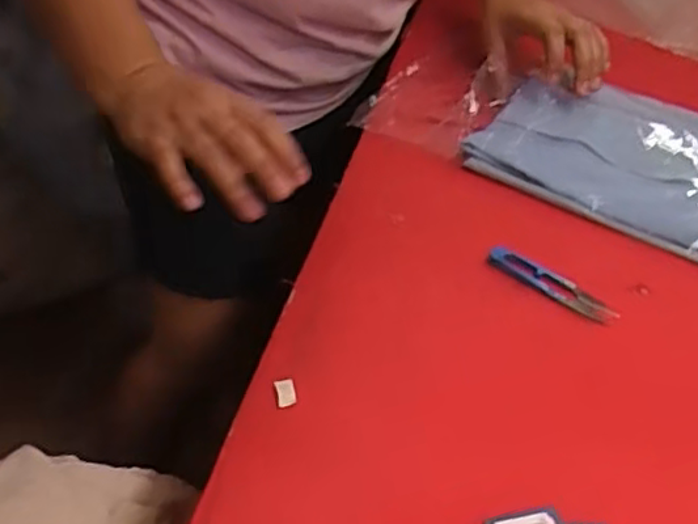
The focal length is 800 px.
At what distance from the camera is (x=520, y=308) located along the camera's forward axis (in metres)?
0.60

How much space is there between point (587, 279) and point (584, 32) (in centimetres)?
27.1

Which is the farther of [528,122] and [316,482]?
[528,122]

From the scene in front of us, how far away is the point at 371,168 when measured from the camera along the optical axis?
69.4 cm

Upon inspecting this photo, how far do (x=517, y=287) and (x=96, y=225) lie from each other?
95.1 cm

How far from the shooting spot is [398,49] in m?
0.87

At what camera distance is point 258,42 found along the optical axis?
76.9cm

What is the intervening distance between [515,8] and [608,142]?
166 mm

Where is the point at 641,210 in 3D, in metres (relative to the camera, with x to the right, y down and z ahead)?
(0.244, -0.043, 0.658)

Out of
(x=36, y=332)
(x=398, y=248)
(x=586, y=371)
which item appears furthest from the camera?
(x=36, y=332)

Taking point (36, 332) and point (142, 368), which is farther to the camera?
point (36, 332)

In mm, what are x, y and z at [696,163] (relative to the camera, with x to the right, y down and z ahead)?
(302, -86, 685)

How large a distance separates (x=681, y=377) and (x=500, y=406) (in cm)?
12.9

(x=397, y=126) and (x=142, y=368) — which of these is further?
(x=142, y=368)

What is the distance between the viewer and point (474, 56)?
79.2cm

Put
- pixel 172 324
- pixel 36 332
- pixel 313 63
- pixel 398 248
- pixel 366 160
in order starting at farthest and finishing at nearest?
pixel 36 332
pixel 172 324
pixel 313 63
pixel 366 160
pixel 398 248

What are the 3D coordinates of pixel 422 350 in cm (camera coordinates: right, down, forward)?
(5.2, 6.2, 56.2)

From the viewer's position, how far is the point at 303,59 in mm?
799

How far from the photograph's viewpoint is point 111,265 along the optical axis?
146.2cm

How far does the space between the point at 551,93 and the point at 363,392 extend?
1.212ft

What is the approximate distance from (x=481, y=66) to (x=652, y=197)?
0.21 metres

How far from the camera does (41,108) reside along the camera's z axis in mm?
1337

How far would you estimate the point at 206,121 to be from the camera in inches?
22.02
